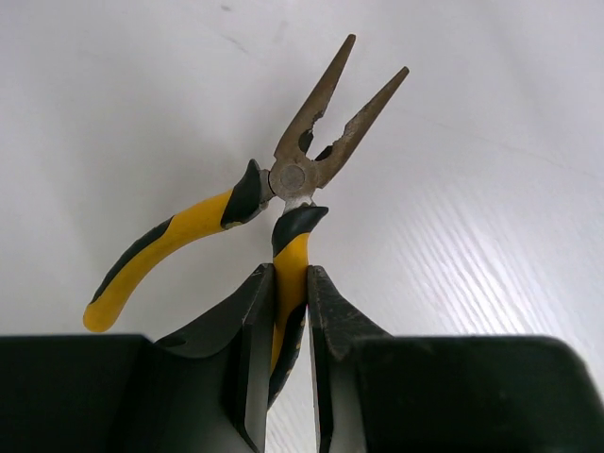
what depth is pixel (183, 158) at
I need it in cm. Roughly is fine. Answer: 19cm
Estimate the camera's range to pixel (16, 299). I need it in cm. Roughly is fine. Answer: 20cm
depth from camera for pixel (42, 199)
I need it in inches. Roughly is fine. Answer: 8in
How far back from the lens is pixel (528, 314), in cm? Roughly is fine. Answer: 18cm
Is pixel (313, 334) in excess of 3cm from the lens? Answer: yes
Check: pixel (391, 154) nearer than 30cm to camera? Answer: yes
